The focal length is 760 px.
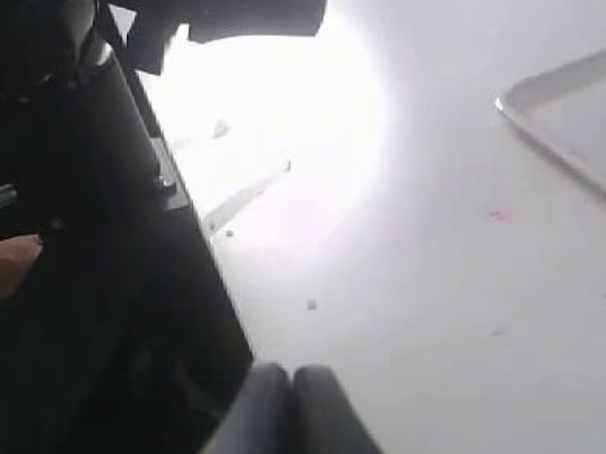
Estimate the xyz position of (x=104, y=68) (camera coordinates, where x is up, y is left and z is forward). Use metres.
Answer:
(0.101, 0.127, 0.484)

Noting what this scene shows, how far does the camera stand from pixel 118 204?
1.696ft

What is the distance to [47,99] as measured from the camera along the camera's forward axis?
0.468 meters

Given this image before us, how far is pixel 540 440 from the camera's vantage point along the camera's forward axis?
30.1cm

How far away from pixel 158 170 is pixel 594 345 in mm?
322

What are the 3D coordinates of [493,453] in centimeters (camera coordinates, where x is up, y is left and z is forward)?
(-8.8, -7.4, 30.2)

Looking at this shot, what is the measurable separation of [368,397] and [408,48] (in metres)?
0.389

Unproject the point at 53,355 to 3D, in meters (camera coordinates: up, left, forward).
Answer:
(-0.079, 0.154, 0.469)

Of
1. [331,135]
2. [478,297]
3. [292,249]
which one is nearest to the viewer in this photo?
[478,297]

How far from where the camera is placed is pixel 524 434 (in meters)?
0.305

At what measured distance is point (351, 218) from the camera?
1.518ft

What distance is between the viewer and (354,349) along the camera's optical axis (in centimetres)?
37.0

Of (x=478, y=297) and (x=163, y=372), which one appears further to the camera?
(x=163, y=372)

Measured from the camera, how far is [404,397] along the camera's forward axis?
0.337m

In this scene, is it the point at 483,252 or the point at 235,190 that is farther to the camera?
the point at 235,190

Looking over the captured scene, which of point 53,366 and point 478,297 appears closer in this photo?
point 478,297

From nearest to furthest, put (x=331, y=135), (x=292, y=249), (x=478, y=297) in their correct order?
1. (x=478, y=297)
2. (x=292, y=249)
3. (x=331, y=135)

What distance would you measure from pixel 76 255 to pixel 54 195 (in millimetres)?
44

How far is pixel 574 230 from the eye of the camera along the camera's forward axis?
1.300 feet

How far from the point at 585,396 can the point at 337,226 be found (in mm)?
187

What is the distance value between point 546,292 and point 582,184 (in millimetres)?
90

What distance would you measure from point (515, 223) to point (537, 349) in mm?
95

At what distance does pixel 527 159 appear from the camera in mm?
461
